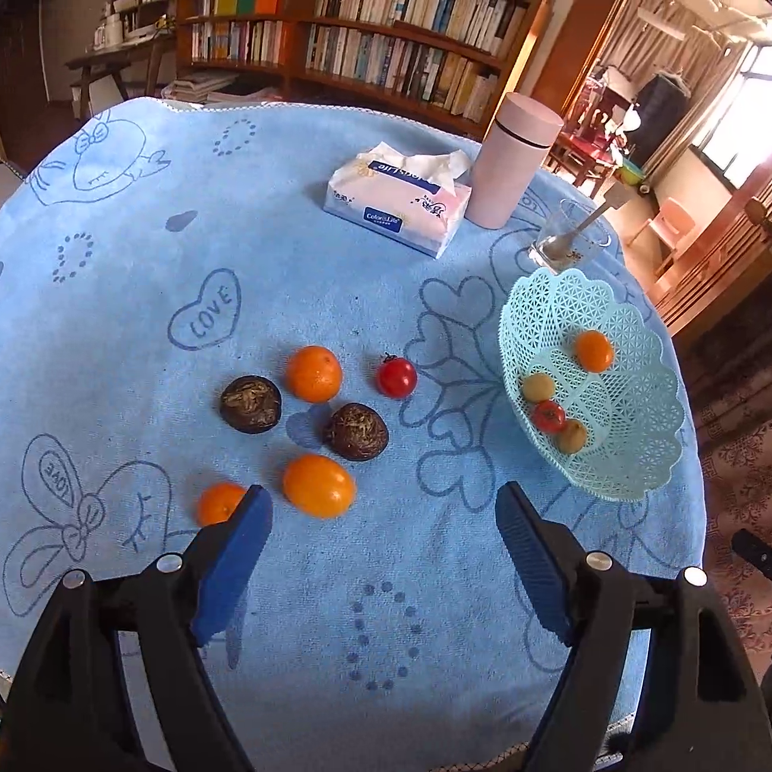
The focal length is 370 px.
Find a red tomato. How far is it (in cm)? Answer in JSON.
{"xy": [395, 376], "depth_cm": 25.8}
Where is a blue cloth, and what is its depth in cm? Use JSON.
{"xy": [171, 253], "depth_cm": 28.0}
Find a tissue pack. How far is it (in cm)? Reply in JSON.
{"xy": [408, 199], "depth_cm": 30.2}
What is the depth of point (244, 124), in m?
0.363
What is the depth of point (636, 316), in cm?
30.3
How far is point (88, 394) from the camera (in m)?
0.218
